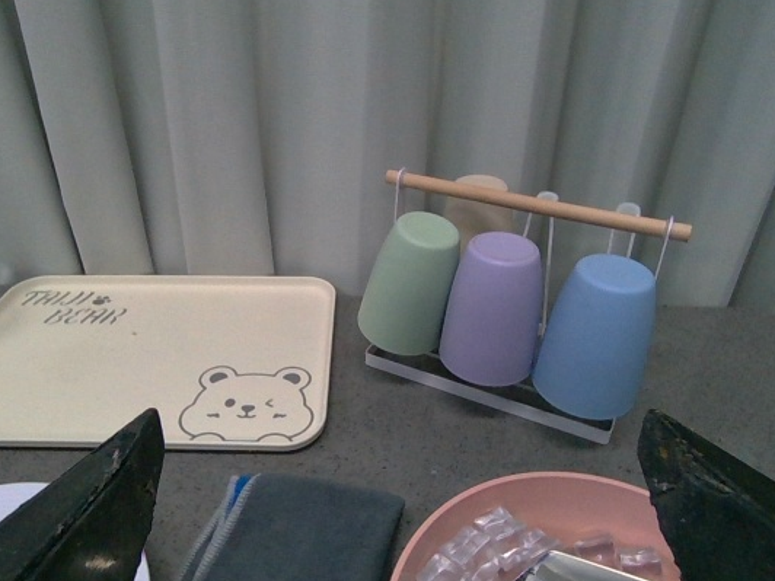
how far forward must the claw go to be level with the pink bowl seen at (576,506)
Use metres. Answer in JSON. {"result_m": 0.148}
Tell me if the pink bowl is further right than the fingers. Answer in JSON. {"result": true}
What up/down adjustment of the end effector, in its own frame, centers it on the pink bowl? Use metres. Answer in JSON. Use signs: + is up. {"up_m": -0.199}
